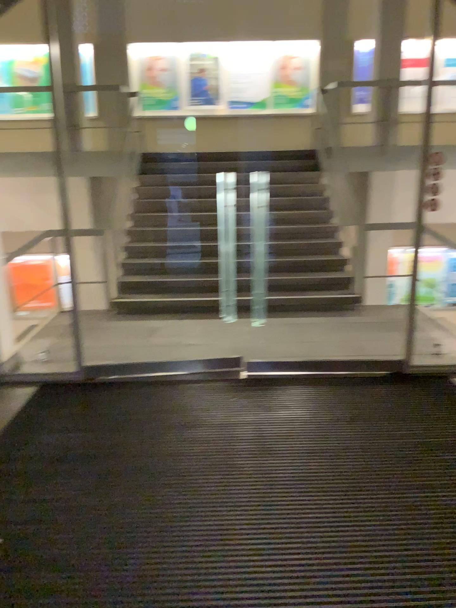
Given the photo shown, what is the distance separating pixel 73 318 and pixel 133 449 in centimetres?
149

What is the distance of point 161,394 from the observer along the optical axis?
12.1 ft

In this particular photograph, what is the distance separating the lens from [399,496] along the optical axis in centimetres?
247

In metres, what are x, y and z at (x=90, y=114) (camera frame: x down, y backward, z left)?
(-1.28, -3.52, 0.95)

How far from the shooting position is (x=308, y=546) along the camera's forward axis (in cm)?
216

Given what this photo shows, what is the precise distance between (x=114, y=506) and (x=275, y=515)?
0.77 meters

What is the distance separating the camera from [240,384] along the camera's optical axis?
382 centimetres

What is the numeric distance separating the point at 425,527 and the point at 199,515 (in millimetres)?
1020

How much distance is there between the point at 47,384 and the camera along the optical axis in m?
3.82

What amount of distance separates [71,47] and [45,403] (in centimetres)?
242

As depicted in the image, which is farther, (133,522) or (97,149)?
(97,149)

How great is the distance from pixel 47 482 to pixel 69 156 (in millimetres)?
2153

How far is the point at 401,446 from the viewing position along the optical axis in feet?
9.52

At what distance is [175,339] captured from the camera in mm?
4699

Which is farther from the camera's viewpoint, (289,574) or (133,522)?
(133,522)

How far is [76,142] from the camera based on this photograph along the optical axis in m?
3.52

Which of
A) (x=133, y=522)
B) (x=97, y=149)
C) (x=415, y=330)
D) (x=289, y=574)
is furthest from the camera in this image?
(x=415, y=330)

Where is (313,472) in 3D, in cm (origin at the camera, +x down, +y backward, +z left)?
(93, -268, -46)

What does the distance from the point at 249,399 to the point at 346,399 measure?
683 mm

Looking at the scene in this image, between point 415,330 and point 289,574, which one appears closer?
point 289,574

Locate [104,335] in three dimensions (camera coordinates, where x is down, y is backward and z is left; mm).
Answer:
(362, -4859, 1180)

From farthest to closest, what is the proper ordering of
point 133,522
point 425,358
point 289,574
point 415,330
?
point 415,330
point 425,358
point 133,522
point 289,574

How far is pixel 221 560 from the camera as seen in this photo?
209 cm
